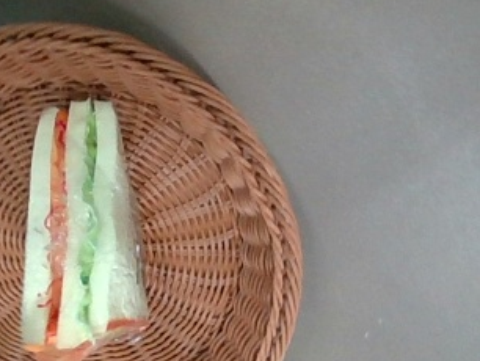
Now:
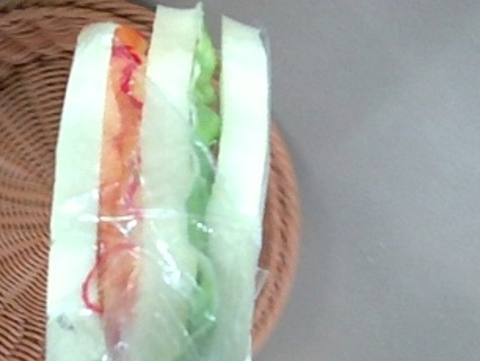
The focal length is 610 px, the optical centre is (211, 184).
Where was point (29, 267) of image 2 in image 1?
[6, 299]
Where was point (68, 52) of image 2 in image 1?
[76, 83]
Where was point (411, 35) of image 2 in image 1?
[442, 112]
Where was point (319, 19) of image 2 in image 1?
[347, 83]
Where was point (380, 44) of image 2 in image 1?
[408, 117]
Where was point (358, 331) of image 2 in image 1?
out of view
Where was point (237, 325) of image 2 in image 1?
moved
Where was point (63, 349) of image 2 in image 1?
moved
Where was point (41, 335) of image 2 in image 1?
out of view
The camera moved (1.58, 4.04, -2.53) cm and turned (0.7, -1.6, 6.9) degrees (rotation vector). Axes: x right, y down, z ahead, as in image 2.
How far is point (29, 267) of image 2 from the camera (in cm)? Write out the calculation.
Match in image 1: (6, 299)
Lens distortion: small
With the camera's turn undone = (6, 299) rotated by (-0.7, 1.6, -6.9) degrees = (40, 328)
Shift in y = 328 - 267 = 61 px
Pixels from centre = 328 - 184 = 144 px
Depth = (focal length × move down - pixels from centre × move ahead) / shift = (610 × 4.04 - 144 × (-2.53)) / 61 = (2464.4 - (-364.32)) / 61 = 2828.72 / 61 = 46.4 cm
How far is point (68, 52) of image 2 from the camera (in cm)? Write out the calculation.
Match in image 1: (76, 83)
Lens distortion: small
With the camera's turn undone = (76, 83) rotated by (-0.7, 1.6, -6.9) degrees = (83, 107)
Shift in y = 107 - 52 = 55 px
Pixels from centre = 107 - 184 = -77 px
Depth = (focal length × move down - pixels from centre × move ahead) / shift = (610 × 4.04 - (-77) × (-2.53)) / 55 = (2464.4 - 194.81) / 55 = 2269.59 / 55 = 41.3 cm
